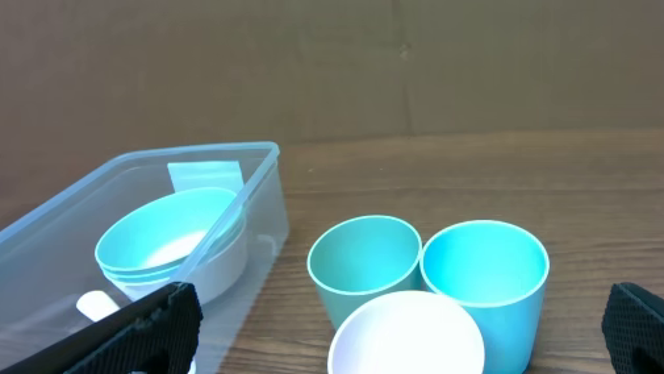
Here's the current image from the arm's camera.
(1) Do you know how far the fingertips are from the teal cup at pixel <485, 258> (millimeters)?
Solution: about 211 millimeters
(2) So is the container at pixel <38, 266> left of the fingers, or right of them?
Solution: left
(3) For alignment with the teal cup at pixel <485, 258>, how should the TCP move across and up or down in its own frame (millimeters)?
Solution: right 61 millimeters / down 117 millimeters
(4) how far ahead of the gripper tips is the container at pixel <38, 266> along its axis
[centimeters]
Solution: about 20.4 centimeters
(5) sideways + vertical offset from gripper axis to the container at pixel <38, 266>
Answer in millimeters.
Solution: left 297 millimeters / down 161 millimeters
